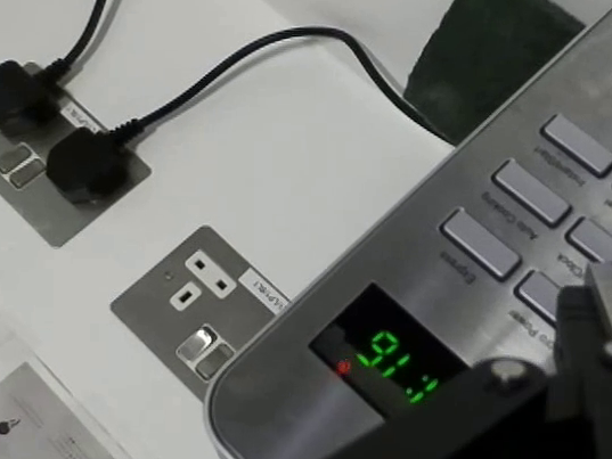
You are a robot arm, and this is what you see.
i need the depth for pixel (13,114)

62 centimeters

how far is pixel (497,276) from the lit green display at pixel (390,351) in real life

3 centimeters

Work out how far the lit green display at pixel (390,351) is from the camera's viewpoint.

20 centimeters

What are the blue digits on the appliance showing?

The digits are green, not blue

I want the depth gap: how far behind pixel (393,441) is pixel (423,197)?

11 centimeters

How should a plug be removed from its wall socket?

Grip the plug, not the cable

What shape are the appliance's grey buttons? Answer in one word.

Rectangular

